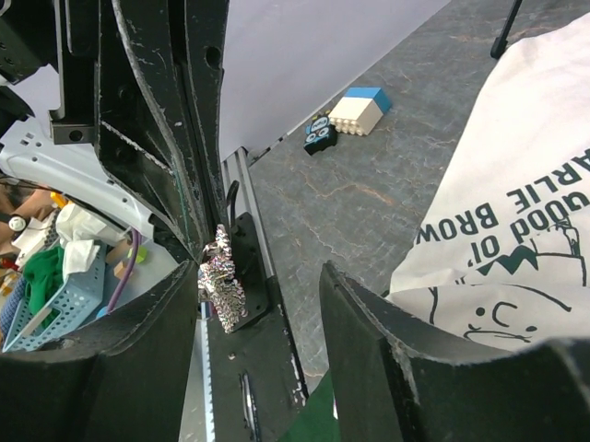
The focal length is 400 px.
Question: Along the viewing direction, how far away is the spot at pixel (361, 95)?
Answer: 0.569 m.

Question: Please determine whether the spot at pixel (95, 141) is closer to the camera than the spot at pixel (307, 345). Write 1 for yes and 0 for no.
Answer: 1

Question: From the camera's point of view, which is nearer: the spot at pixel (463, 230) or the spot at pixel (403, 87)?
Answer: The spot at pixel (463, 230).

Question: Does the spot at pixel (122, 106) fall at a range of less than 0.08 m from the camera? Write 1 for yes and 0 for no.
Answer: 0

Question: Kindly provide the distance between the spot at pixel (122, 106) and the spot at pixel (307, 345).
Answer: 0.318 m.

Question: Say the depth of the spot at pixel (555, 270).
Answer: 0.267 m.

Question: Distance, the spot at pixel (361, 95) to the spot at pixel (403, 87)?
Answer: 0.060 m.

